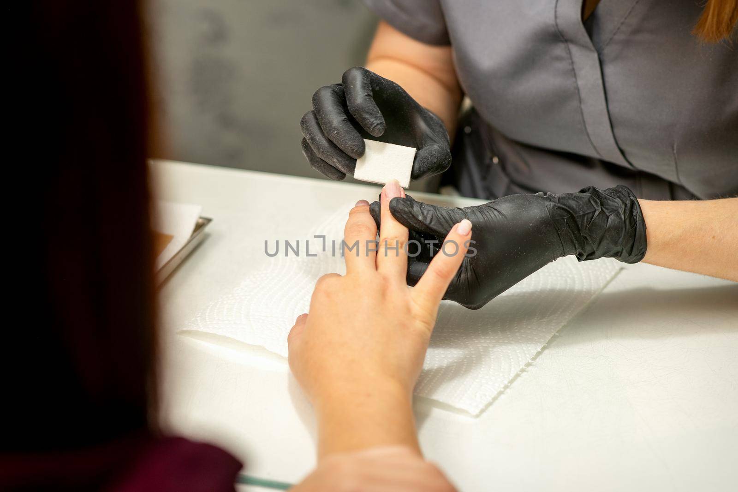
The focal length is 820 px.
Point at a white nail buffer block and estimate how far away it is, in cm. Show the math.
Location: (385, 163)
Endpoints: (356, 164), (412, 162)
Apparent size = sqrt((412 - 356)**2 + (164 - 162)**2) = 56 px
True size ~ 4.0 cm
Distance from the camera = focal length * true size / apparent size = 820 * 4.0 / 56 = 58.6 cm
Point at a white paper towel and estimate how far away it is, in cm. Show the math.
Location: (457, 331)
Endpoints: (203, 310), (569, 319)
Apparent size = sqrt((569 - 203)**2 + (319 - 310)**2) = 366 px
True size ~ 25.6 cm
Distance from the camera = focal length * true size / apparent size = 820 * 25.6 / 366 = 57.4 cm
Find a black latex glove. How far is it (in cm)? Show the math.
Location: (523, 236)
Endpoints: (377, 225), (645, 223)
Apparent size = sqrt((645 - 377)**2 + (225 - 223)**2) = 268 px
True size ~ 18.3 cm
Distance from the camera = focal length * true size / apparent size = 820 * 18.3 / 268 = 56.0 cm
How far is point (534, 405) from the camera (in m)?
0.505
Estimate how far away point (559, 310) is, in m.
0.586
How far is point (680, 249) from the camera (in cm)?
59.3
